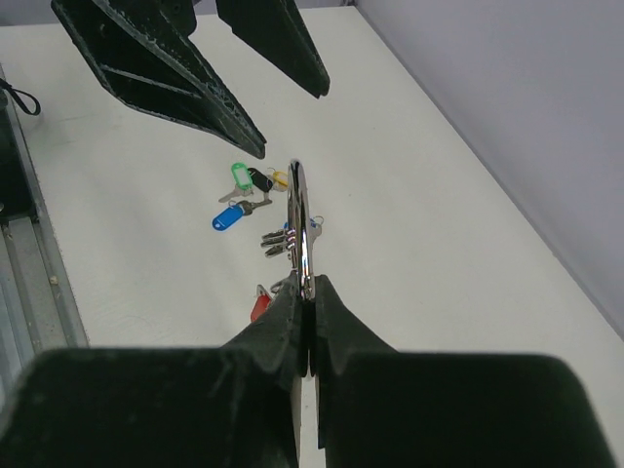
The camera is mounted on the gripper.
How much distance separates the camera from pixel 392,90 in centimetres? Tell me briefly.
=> Roughly 76.4 centimeters.
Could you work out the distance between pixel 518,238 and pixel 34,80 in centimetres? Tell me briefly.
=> roughly 80.5 centimeters
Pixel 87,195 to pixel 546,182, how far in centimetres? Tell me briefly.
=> That's roughly 72.7 centimeters.
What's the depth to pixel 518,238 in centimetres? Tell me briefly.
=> Estimated at 65.7 centimeters.
